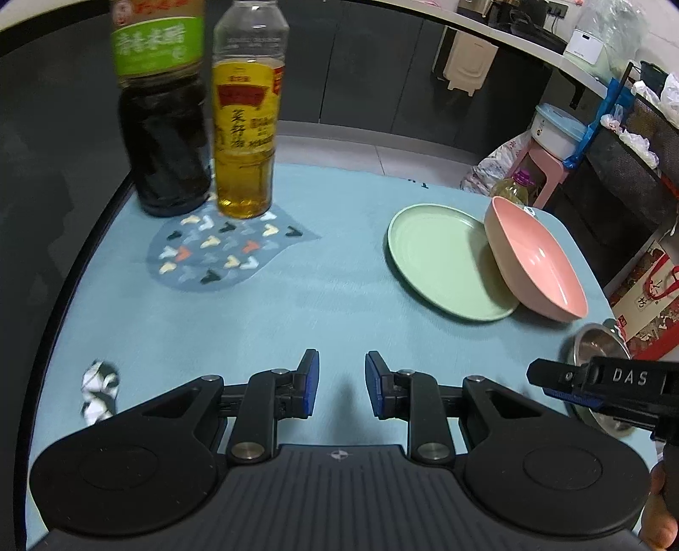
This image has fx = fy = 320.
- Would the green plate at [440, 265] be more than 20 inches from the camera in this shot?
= nope
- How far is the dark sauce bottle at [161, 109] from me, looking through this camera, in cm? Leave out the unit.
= 18.3
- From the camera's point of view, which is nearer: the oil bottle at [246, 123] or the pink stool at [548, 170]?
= oil bottle
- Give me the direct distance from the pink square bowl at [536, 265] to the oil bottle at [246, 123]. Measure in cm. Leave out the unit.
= 31.4
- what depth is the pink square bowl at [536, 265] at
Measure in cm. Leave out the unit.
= 30.2
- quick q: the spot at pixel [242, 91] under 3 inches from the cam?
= nope
